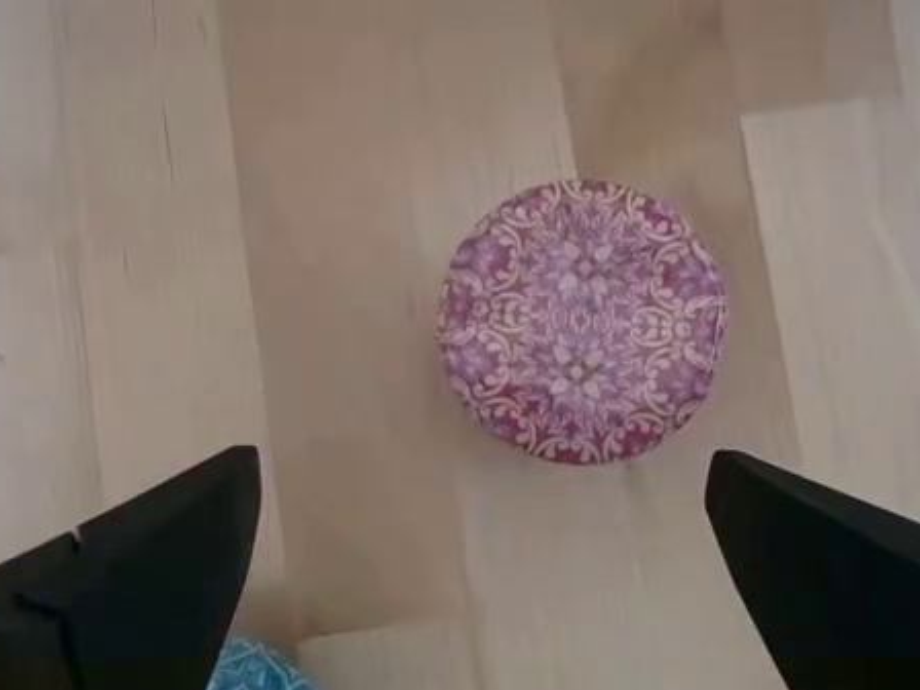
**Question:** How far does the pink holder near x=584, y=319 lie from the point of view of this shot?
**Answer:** From the lens, the pink holder near x=584, y=319 is about 14.4 centimeters away.

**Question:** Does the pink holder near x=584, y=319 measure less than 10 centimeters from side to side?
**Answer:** Yes.

